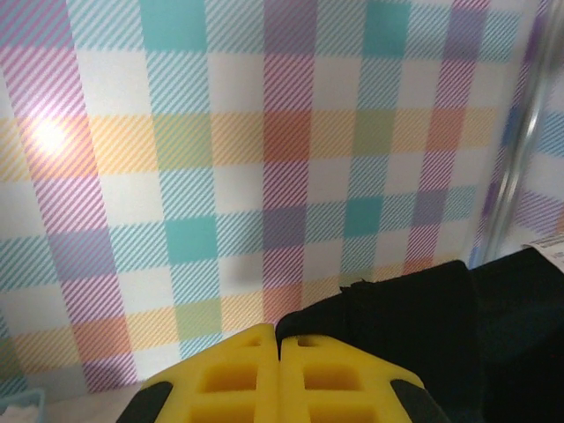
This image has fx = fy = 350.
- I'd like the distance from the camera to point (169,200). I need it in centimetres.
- 57.2 centimetres
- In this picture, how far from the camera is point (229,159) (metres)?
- 0.580 metres
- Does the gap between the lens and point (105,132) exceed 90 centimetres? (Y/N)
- N
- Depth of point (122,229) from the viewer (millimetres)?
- 563 millimetres
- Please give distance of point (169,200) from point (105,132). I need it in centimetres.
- 14.0 centimetres
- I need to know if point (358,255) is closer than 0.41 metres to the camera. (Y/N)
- N
